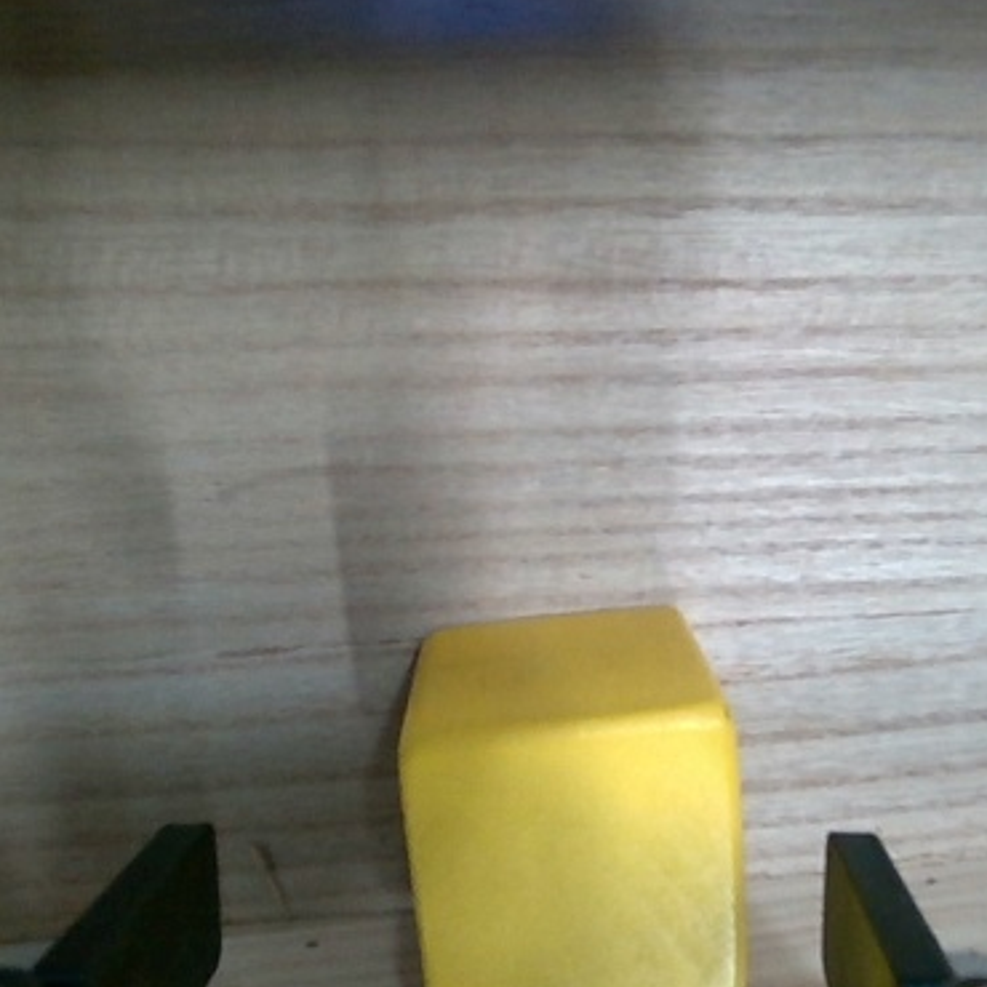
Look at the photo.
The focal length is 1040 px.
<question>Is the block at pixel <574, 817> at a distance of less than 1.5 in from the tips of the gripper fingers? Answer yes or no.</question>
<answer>yes</answer>
